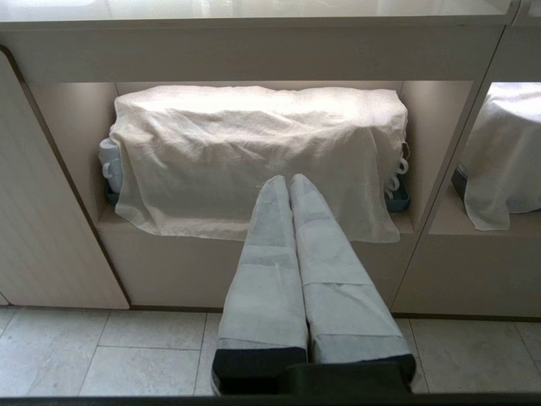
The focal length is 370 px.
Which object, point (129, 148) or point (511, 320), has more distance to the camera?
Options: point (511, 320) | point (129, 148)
point (511, 320)
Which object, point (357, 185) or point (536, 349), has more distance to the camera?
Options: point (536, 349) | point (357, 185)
point (536, 349)
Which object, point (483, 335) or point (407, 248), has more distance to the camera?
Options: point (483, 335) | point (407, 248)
point (483, 335)
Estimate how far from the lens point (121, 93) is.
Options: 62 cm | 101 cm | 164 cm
101 cm
